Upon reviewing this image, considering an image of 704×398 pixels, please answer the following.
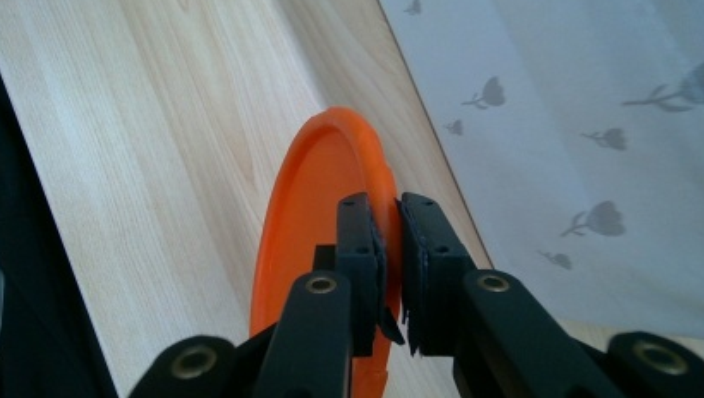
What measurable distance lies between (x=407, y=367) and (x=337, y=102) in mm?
210

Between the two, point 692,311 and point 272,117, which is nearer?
point 692,311

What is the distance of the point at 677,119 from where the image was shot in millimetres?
151

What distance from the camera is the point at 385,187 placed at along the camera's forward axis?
0.373ft

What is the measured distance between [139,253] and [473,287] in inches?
9.41

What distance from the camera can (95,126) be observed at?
0.830ft

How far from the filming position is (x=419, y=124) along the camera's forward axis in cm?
31.1

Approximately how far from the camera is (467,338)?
0.239 ft

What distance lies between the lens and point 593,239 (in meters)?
0.207

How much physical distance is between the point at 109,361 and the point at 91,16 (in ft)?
0.779

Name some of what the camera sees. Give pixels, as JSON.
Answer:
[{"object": "plate", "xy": [313, 215]}]

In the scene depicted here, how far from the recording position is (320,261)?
8.9 centimetres

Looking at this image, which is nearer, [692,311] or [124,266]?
[692,311]

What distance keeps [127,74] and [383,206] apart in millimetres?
248

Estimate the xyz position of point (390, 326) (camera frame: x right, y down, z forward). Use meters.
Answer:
(0.010, 0.032, 0.092)

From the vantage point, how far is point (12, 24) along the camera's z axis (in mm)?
253

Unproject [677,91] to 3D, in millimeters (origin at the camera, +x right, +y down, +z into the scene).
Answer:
(130, -43, 147)

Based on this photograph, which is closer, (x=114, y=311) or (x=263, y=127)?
(x=114, y=311)
